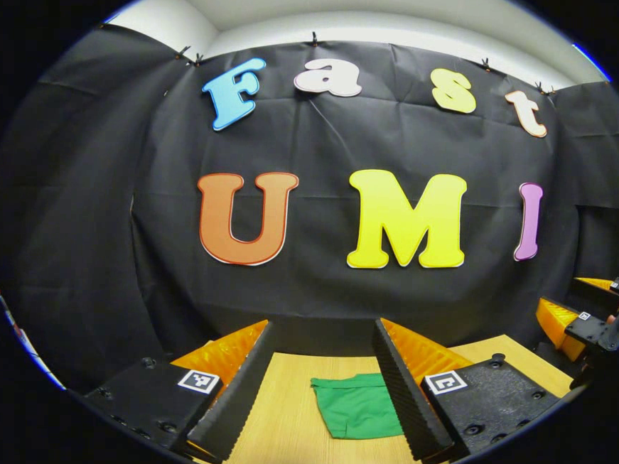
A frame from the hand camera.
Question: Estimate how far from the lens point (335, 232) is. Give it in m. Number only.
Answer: 0.575

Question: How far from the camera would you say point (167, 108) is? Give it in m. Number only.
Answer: 0.592

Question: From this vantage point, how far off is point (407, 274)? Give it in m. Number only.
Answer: 0.552

